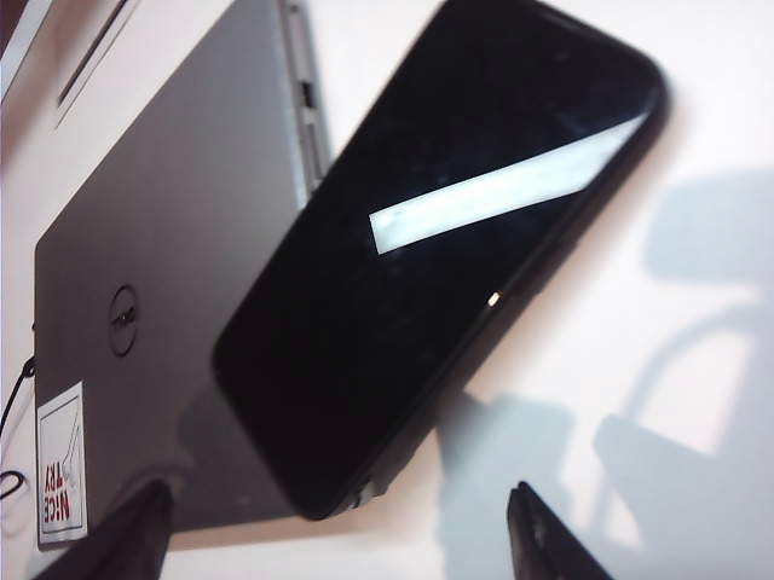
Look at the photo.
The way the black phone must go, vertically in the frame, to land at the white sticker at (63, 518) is down.
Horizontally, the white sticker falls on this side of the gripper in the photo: left
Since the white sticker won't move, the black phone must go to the left in the image to meet it.
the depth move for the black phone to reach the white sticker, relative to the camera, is farther
